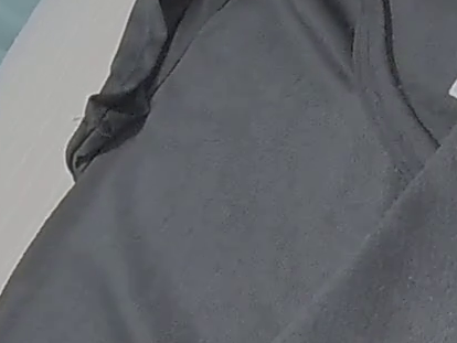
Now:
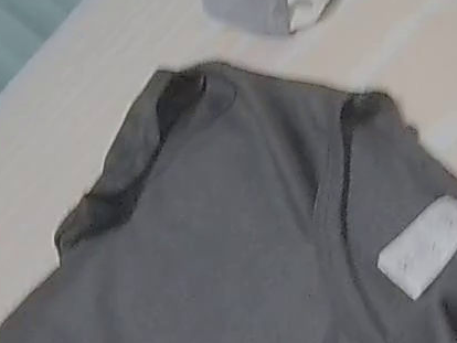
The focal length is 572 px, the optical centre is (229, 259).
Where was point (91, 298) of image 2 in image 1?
[111, 214]
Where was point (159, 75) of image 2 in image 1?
out of view
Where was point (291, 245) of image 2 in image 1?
[332, 99]
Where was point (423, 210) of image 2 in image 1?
out of view
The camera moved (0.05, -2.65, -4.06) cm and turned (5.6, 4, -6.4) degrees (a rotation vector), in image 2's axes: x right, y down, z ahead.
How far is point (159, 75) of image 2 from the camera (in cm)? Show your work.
Match in image 1: out of view, so can't triangulate
Depth ≈ 39.4 cm
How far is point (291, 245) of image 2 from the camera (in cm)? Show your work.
Match in image 1: (332, 99)
Lens distortion: small
Corrected for the turn = (332, 99) rotated by (-5.6, -4, 6.4) degrees = (303, 169)
Disparity in y = 169 − 245 = -76 px
Pixels from centre = 169 − 259 = -90 px
Depth = (focal length × move down − pixels from centre × move ahead) ÷ disparity = (572 × (-2.65) − (-90) × (-4.06)) ÷ (-76) = (-1515.8 − 365.4) ÷ (-76) = -1881.2 ÷ (-76) = 24.8 cm
